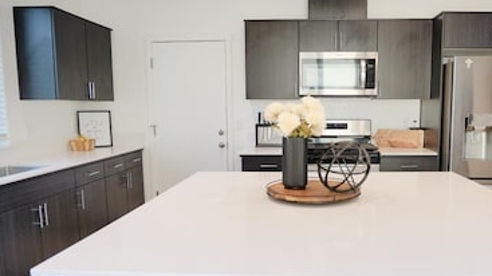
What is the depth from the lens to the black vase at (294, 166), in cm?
184.1
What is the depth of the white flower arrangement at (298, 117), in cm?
174.9
